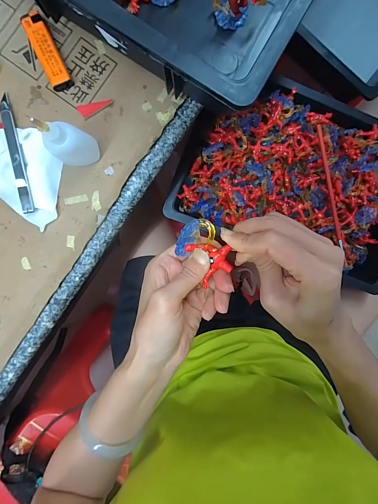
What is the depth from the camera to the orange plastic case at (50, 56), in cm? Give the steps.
Opposite edges: (28, 13), (64, 90)
Real size across the line of sight ≈ 9.3 cm
Size in pixels = √((64 - 28)² + (90 - 13)²) = 85 px
Focal length ≈ 270 px
Distance = focal length · real size / size in pixels = 270 · 9.3 / 85 = 29.5 cm
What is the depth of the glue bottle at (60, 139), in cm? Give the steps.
Opposite edges: (30, 119), (99, 158)
Real size across the line of sight ≈ 7.8 cm
Size in pixels = √((99 - 30)² + (158 - 119)²) = 79 px
Distance = focal length · real size / size in pixels = 270 · 7.8 / 79 = 26.7 cm
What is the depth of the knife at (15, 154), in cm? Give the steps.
Opposite edges: (3, 93), (29, 213)
Real size across the line of sight ≈ 13.5 cm
Size in pixels = √((29 - 3)² + (213 - 93)²) = 123 px
Distance = focal length · real size / size in pixels = 270 · 13.5 / 123 = 29.6 cm
